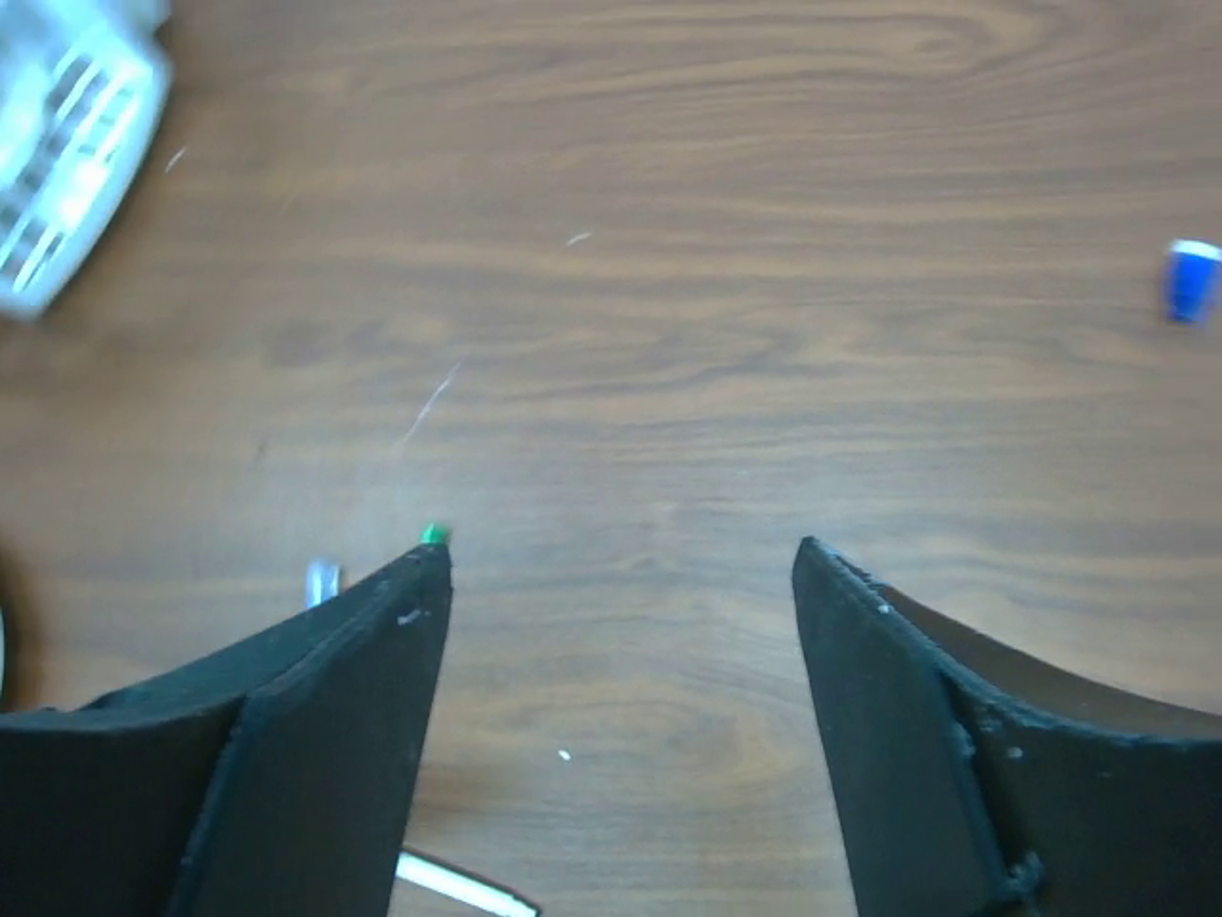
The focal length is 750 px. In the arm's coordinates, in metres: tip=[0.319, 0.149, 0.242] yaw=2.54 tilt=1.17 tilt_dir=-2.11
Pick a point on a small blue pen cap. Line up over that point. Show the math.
Small blue pen cap: pixel (1194, 258)
Spot straight below the gripper: (689, 637)
Gap right in the image ~ 0.251 m
Gap up in the image ~ 0.177 m
Image right, in the arm's axes = (cos(yaw), sin(yaw)) = (cos(2.54), sin(2.54)) = (-0.824, 0.566)
Image up, in the arm's axes = (-sin(yaw), cos(yaw)) = (-0.566, -0.824)
Move = gap right * image right + gap up * image up = 0.251 * (-0.824, 0.566) + 0.177 * (-0.566, -0.824) = (-0.307, -0.004) m
Target = tip + move = (0.319, 0.149) + (-0.307, -0.004) = (0.012, 0.145) m
Distance to move = sqrt((-0.307)**2 + (-0.004)**2) = 0.307 m
Already lined up (within 0.02 m)? 0.307 >= 0.02, so no
